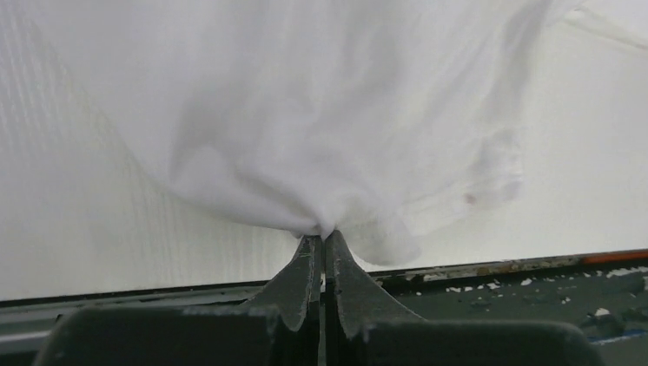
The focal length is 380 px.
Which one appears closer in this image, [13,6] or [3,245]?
[13,6]

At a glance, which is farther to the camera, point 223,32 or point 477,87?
point 477,87

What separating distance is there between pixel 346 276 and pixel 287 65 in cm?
8.5

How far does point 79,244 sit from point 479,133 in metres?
0.179

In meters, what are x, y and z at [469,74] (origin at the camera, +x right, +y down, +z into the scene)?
(0.062, -0.047, 0.161)

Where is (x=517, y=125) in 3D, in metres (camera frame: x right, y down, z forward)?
(0.091, -0.027, 0.177)

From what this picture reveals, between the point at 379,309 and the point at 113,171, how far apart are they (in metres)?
0.118

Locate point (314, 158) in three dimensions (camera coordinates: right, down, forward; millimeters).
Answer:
(-4, -10, 158)

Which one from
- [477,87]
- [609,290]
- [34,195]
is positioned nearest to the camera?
[34,195]

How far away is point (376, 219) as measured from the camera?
0.576 feet

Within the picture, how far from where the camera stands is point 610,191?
0.212m

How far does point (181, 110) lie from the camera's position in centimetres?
13.9

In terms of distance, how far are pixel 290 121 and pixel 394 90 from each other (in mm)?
45

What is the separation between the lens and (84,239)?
0.494 feet

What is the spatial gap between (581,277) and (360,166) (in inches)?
7.15

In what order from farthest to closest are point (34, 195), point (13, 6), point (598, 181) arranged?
1. point (598, 181)
2. point (34, 195)
3. point (13, 6)

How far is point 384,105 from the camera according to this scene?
15.8cm

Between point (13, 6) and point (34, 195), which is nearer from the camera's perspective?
point (13, 6)

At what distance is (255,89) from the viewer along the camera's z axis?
0.143 meters

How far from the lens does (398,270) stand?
20.2 cm

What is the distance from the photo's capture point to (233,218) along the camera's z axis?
16.1 centimetres

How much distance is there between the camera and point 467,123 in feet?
0.556

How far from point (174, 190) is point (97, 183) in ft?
0.090
